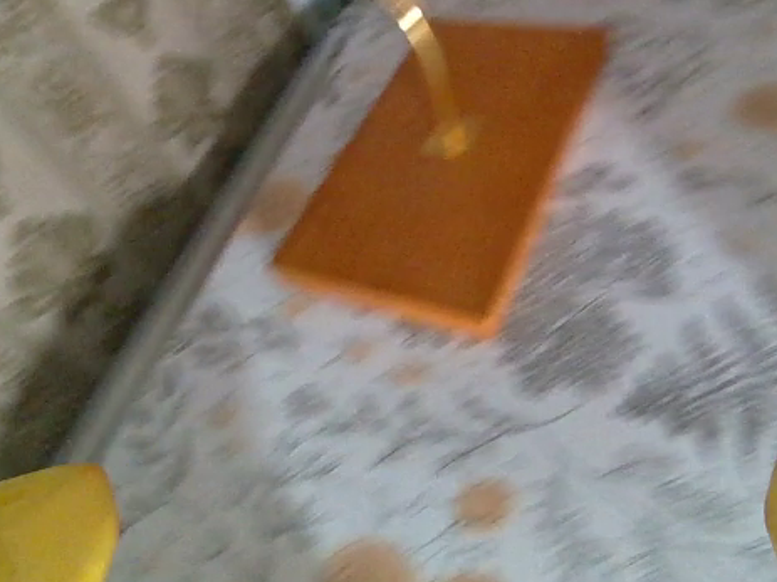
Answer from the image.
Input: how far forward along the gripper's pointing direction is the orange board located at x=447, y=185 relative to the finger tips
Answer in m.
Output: 0.247 m
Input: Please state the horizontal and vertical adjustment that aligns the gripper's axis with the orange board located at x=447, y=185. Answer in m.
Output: 0.008 m right / 0.044 m down
